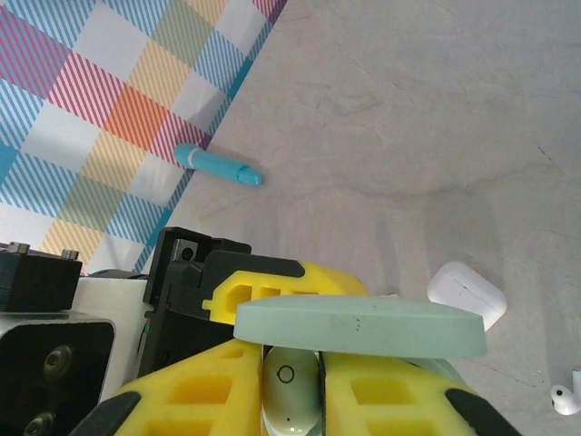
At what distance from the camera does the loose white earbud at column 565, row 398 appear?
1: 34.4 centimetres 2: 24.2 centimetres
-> 2
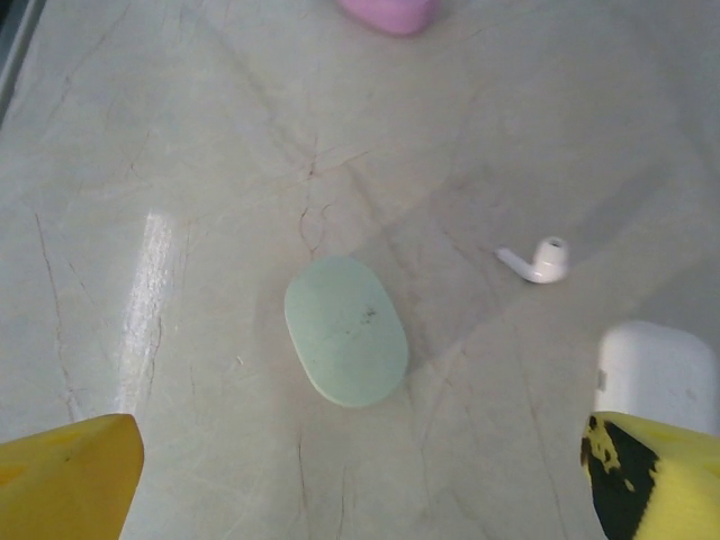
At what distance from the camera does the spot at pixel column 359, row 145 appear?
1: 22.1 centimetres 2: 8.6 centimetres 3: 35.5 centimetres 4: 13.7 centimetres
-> 1
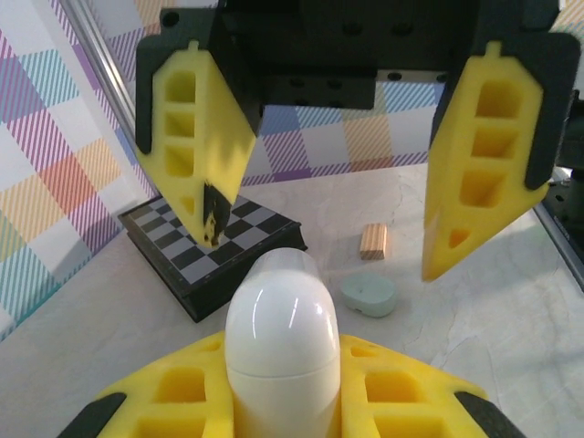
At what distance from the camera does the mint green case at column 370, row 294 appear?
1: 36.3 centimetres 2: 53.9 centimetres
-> 1
